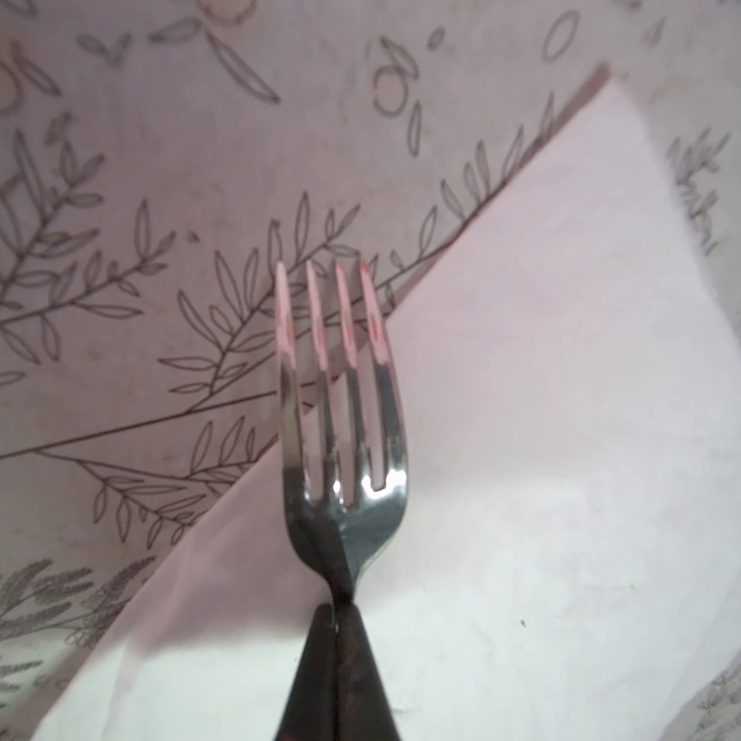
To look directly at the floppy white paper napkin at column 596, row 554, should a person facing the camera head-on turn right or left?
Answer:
left
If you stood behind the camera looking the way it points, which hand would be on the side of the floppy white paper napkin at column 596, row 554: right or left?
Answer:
right
